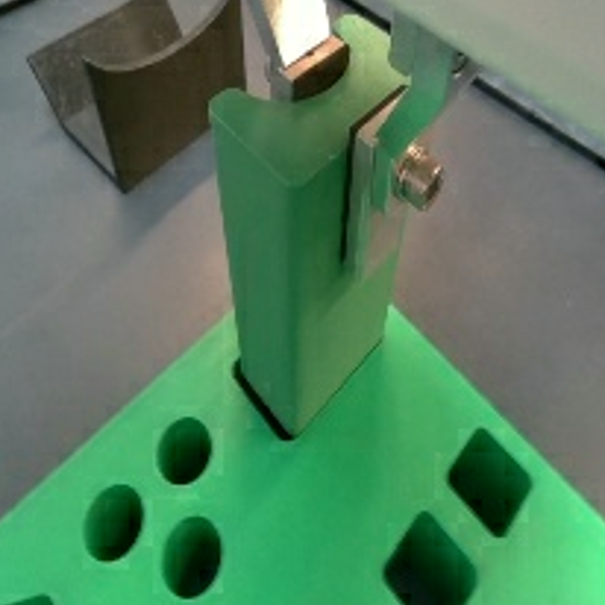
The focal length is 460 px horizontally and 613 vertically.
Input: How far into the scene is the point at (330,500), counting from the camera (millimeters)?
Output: 175 millimeters
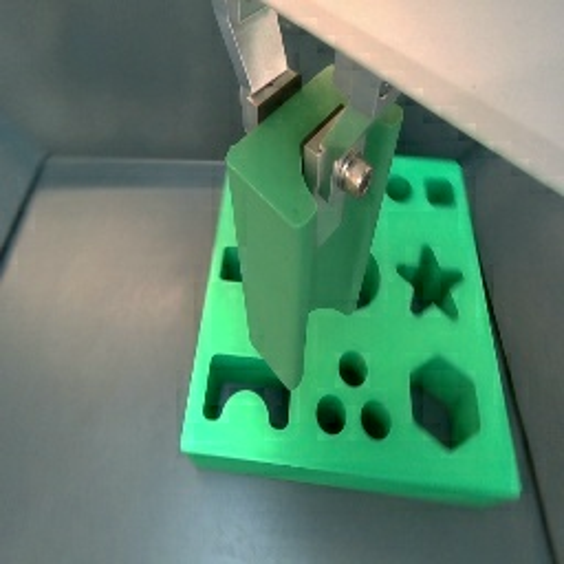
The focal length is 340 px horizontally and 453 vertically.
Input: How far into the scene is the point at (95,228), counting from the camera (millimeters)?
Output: 378 millimeters
